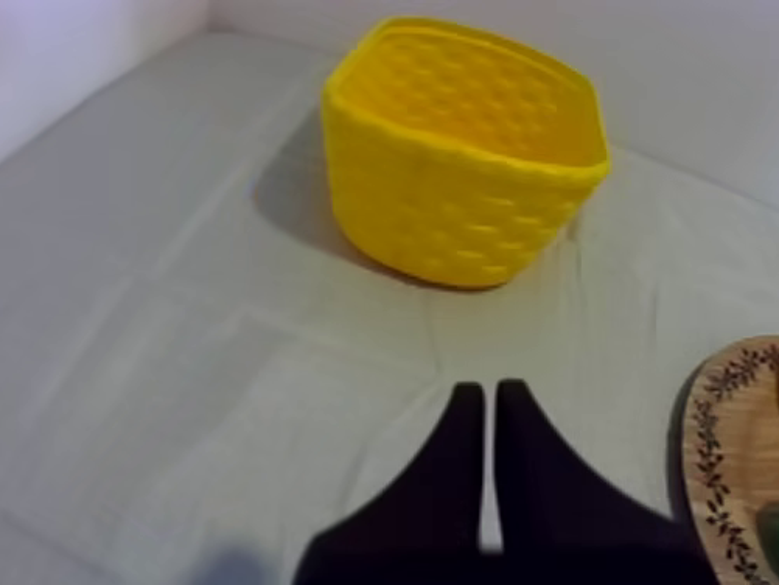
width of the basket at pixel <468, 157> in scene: 17.3 centimetres
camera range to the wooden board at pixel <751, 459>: 37.7 centimetres
